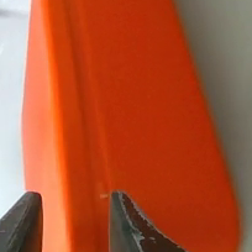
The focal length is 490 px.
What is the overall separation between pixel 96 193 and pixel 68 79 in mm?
56

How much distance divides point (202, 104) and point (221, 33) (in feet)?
0.106

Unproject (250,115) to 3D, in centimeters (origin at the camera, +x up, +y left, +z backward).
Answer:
(0.4, -4.6, -18.6)

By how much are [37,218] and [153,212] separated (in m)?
0.072

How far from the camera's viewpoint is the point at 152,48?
0.233 metres

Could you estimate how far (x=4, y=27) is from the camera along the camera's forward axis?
0.602 m

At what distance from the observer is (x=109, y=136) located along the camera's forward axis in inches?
7.89

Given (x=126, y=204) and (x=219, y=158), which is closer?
(x=126, y=204)

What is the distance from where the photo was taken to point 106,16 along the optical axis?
23.9 centimetres

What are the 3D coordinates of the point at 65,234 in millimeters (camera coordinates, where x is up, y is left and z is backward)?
(-40, 22, -179)

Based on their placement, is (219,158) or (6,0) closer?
(219,158)

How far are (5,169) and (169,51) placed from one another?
1.797 ft

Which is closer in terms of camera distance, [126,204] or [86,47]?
[126,204]

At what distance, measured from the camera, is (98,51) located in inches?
8.87

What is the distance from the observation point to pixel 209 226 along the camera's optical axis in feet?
0.619

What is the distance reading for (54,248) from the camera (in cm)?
19.7

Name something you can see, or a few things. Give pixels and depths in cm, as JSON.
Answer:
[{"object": "box", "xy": [125, 104], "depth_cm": 21.1}]

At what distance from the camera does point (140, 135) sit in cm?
20.4
